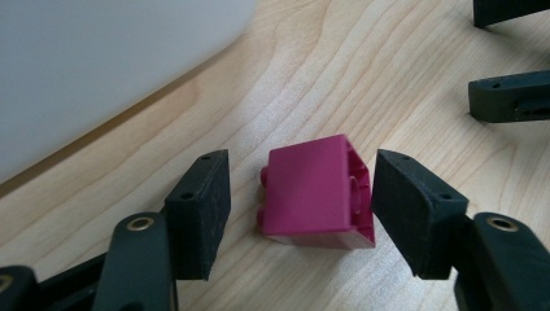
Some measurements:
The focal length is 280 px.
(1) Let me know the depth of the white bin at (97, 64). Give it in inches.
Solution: about 3.2 in
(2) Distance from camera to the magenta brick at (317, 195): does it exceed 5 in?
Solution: no
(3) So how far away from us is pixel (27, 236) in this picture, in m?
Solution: about 0.092 m
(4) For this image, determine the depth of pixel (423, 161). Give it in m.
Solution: about 0.131 m
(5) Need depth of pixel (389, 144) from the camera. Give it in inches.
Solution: about 5.2 in
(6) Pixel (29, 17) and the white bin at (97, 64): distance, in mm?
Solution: about 22 mm
